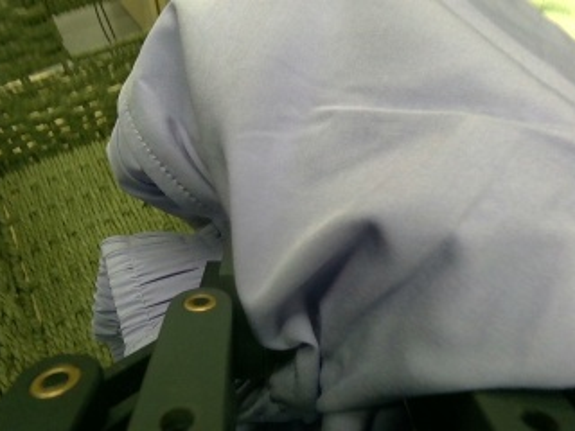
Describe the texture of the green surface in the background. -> It has a coarse, woven-looking texture with rows of small dark gaps.
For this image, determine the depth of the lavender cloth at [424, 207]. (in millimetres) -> 61 mm
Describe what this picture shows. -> A close-up of a pale lavender fabric item with folds and a gathered edge, at dark green gripper parts with brass-coloured rings, above a green textured surface.
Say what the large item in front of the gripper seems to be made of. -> It seems to be made of soft, smooth fabric.
